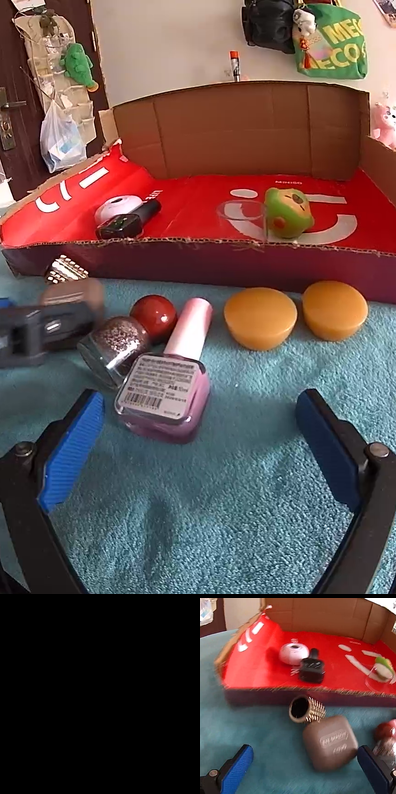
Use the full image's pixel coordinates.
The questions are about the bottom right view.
Query: the black bottle located at (311, 671) broader than 20 millimetres
True or false?
Result: true
Query: Compare the depth of the studded gold cap located at (305, 712) and the white round case located at (293, 653). Which is farther? Use a full sentence.
Result: For the studded gold cap located at (305, 712) versus the white round case located at (293, 653), the deeper object is the white round case.
